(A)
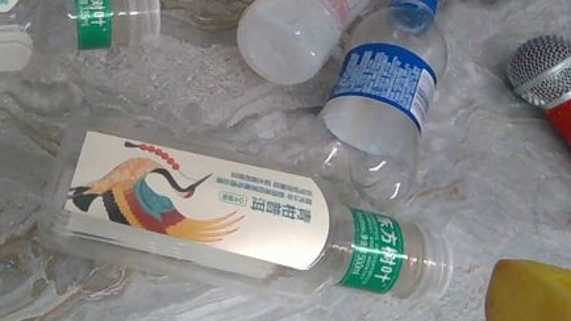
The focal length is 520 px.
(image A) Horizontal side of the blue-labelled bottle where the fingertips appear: left
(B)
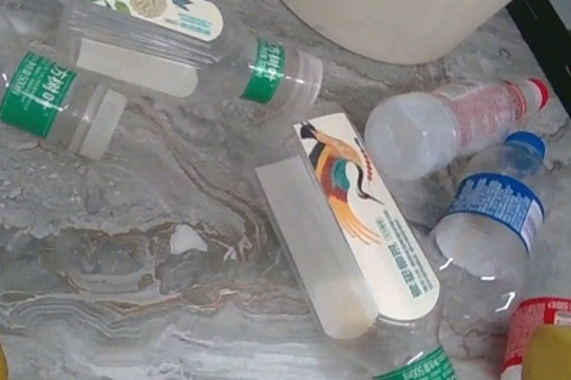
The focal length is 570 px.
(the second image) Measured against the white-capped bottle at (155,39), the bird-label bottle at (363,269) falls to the right in the image.
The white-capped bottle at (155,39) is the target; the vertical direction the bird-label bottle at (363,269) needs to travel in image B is up.
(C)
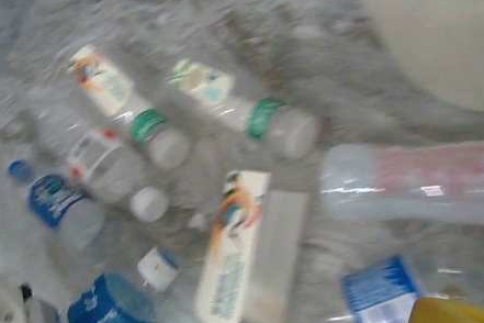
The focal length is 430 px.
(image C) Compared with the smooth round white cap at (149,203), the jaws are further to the right in the image.
